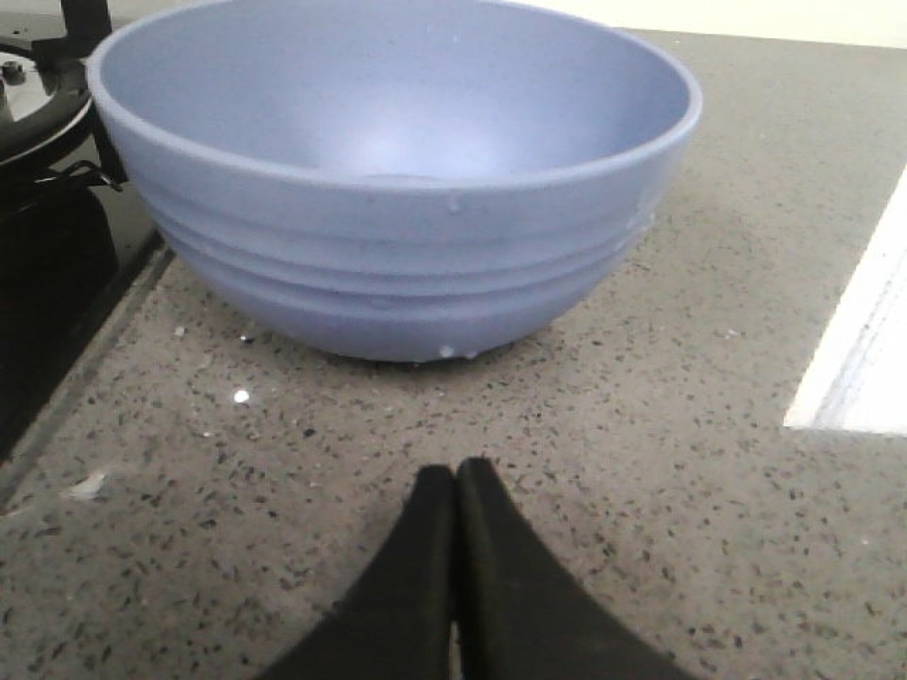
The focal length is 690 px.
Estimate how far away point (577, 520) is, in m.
0.159
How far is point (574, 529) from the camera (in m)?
0.157
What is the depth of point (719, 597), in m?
0.146
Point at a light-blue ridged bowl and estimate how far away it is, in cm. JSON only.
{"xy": [397, 184], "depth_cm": 11.9}
